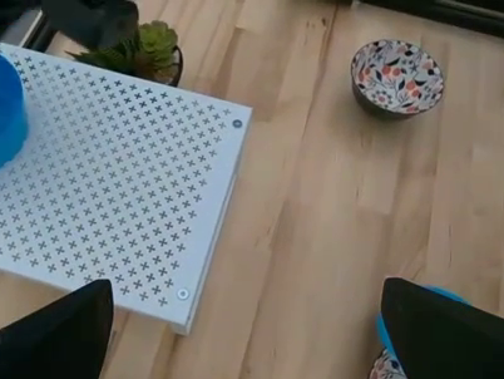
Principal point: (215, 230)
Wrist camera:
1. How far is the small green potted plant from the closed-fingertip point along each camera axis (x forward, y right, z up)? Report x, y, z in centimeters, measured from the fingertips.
(36.3, -9.1, 22.1)
